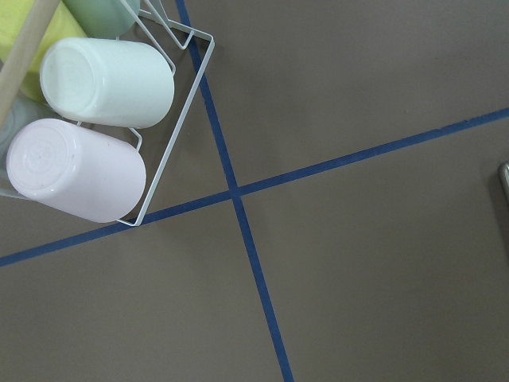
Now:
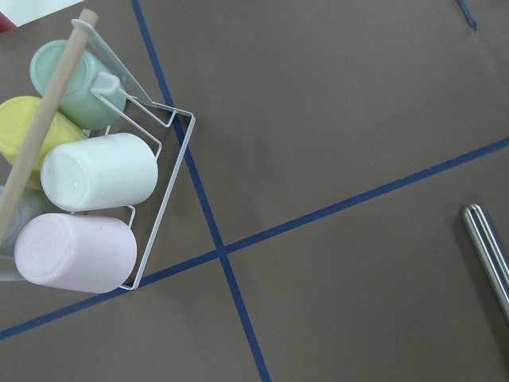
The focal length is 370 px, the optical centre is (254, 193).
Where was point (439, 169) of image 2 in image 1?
[480, 122]
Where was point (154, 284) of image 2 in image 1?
[159, 222]
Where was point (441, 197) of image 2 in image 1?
[479, 152]
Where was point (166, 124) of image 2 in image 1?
[182, 45]
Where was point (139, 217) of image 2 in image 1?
[146, 148]
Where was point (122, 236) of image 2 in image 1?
[130, 159]
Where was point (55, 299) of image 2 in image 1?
[47, 231]
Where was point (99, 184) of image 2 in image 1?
[109, 89]
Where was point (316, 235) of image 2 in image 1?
[340, 182]
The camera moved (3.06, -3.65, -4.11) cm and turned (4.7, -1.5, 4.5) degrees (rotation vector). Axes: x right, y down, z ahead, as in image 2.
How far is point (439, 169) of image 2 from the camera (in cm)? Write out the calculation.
In image 1: (480, 122)
Lens distortion: small
Without the rotation = (480, 122) rotated by (-4.7, 1.5, -4.5) degrees = (485, 134)
Shift in x = 485 − 439 = 46 px
Pixels from centre = 485 − 254 = 231 px
Depth = (focal length × move right − pixels from centre × move ahead) ÷ shift = (370 × 3.06 − 231 × (-4.11)) ÷ 46 = (1132.2 − (-949.41)) ÷ 46 = 2081.61 ÷ 46 = 45.3 cm
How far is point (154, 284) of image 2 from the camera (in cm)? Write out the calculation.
In image 1: (159, 222)
Lens distortion: small
Without the rotation = (159, 222) rotated by (-4.7, 1.5, -4.5) degrees = (172, 260)
Shift in y = 260 − 284 = -24 px
Pixels from centre = 260 − 193 = 67 px
Depth = (focal length × move down − pixels from centre × move ahead) ÷ shift = (370 × (-3.65) − 67 × (-4.11)) ÷ (-24) = (-1350.5 − (-275.37)) ÷ (-24) = -1075.13 ÷ (-24) = 44.8 cm
